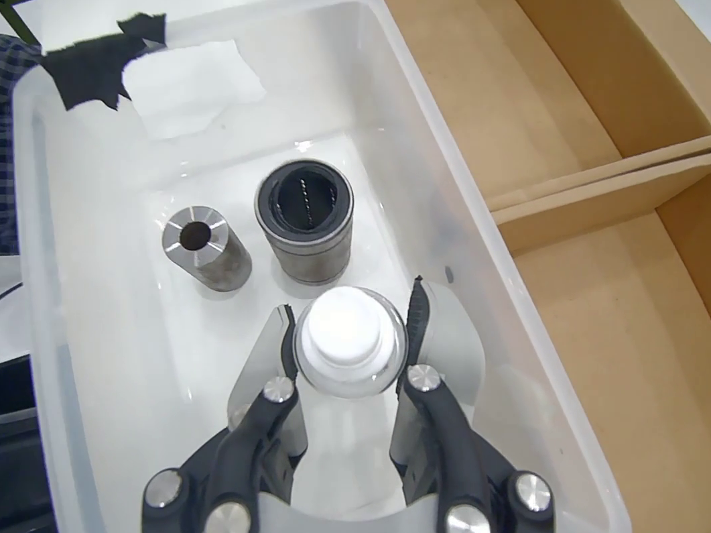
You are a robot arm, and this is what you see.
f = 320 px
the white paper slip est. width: 0.05 m
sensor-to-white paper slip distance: 0.19 m
